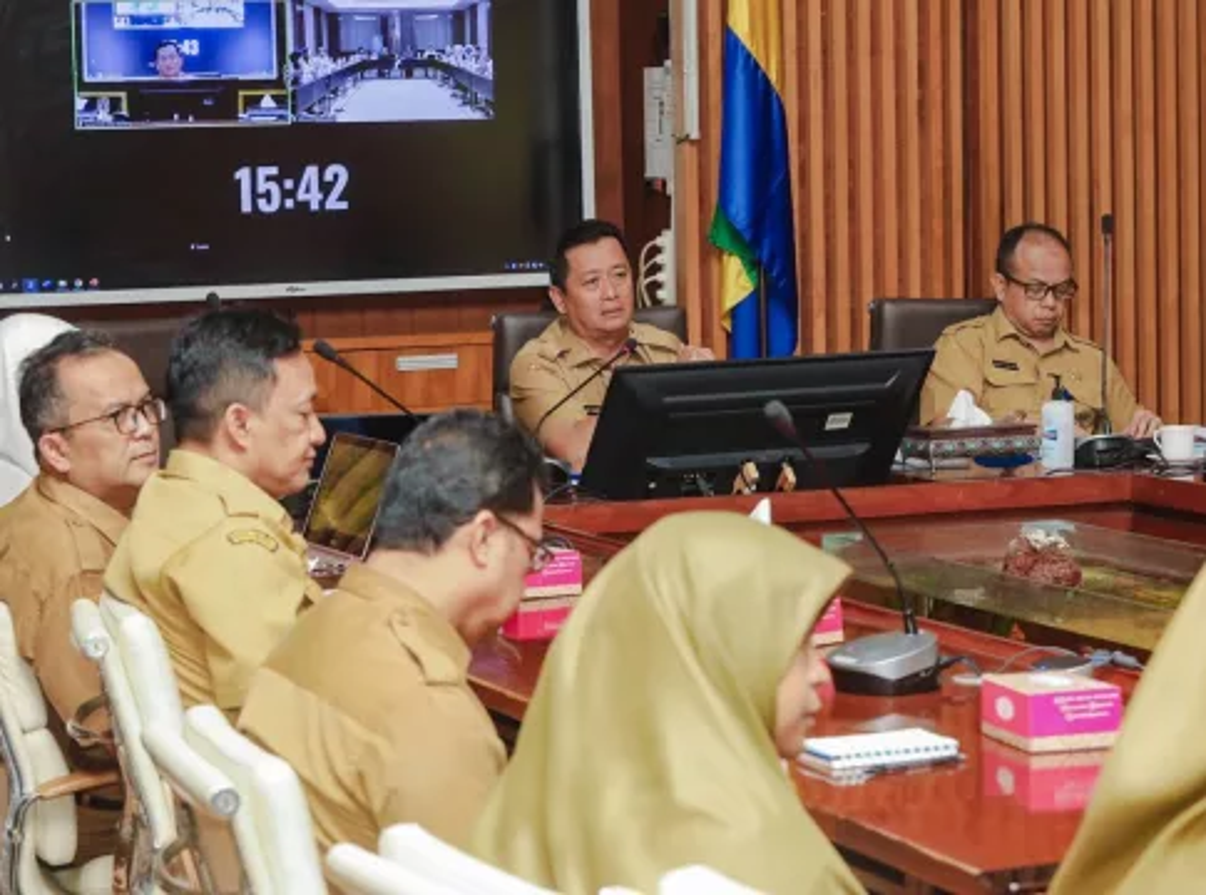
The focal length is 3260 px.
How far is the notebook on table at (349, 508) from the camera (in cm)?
607.4
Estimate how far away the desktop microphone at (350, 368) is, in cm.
612.8
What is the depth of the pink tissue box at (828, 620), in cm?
490.2
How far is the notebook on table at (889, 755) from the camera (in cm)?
394.6
